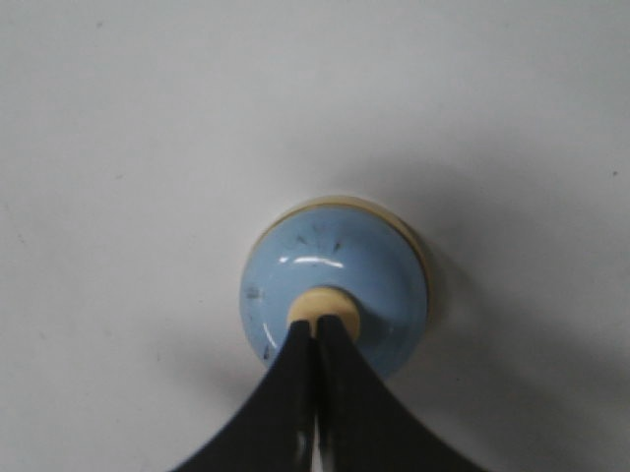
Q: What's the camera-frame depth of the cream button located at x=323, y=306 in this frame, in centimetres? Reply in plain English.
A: Relative to the camera, the cream button located at x=323, y=306 sits at a depth of 12.6 cm.
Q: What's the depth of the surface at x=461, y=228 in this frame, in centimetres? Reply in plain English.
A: Relative to the camera, the surface at x=461, y=228 sits at a depth of 16.3 cm.
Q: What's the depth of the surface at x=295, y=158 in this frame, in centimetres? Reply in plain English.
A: Relative to the camera, the surface at x=295, y=158 sits at a depth of 16.7 cm.
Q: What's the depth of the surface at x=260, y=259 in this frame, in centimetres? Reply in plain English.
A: Relative to the camera, the surface at x=260, y=259 sits at a depth of 14.4 cm.
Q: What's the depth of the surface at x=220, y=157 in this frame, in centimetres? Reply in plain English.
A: Relative to the camera, the surface at x=220, y=157 sits at a depth of 17.1 cm.
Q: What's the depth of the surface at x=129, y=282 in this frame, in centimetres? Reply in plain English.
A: Relative to the camera, the surface at x=129, y=282 sits at a depth of 18.0 cm.
